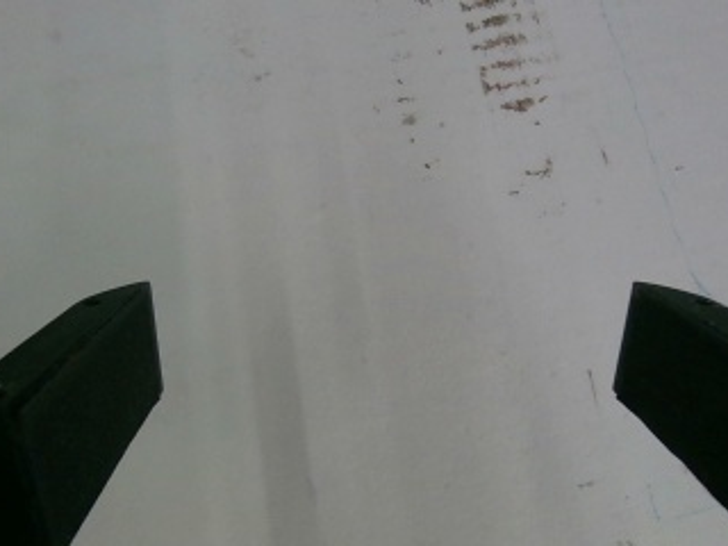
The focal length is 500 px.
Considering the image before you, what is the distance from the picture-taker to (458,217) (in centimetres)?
21.8

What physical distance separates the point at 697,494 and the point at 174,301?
230 mm

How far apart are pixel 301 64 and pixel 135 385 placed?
0.176 m

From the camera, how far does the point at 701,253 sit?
0.236m

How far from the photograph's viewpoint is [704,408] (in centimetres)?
8.0

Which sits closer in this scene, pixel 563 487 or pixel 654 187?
pixel 563 487

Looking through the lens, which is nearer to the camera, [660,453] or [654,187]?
[660,453]

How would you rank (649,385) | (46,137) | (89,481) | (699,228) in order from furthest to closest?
(699,228)
(46,137)
(649,385)
(89,481)

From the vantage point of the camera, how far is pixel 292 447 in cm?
18.8

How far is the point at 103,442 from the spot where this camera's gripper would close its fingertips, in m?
0.062

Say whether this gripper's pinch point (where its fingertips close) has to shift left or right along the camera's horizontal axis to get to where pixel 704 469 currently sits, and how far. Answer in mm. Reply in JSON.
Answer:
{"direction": "right", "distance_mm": 50}

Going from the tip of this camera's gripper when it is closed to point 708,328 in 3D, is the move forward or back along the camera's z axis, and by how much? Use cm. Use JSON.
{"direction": "back", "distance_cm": 3.4}

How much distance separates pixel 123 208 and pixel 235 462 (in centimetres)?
10.9

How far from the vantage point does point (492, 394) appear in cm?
20.6

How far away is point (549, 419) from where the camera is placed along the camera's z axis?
208 millimetres

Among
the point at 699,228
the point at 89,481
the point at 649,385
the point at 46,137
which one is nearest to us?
the point at 89,481

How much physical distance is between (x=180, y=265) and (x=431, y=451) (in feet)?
0.407

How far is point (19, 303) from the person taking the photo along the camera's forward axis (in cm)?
18.1

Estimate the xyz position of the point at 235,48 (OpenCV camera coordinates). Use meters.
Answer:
(-0.057, -0.099, 0.215)

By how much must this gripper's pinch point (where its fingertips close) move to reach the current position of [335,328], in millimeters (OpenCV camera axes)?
(-16, 16, 87)

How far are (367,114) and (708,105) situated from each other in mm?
175

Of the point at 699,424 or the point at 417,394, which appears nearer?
the point at 699,424

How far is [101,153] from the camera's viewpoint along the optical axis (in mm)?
197

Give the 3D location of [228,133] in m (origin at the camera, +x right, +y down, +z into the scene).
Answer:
(-0.058, -0.060, 0.208)

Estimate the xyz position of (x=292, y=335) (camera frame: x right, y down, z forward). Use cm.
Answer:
(-2.9, 2.5, 19.6)

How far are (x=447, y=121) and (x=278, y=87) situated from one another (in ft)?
0.253

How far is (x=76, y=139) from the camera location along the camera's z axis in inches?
7.72
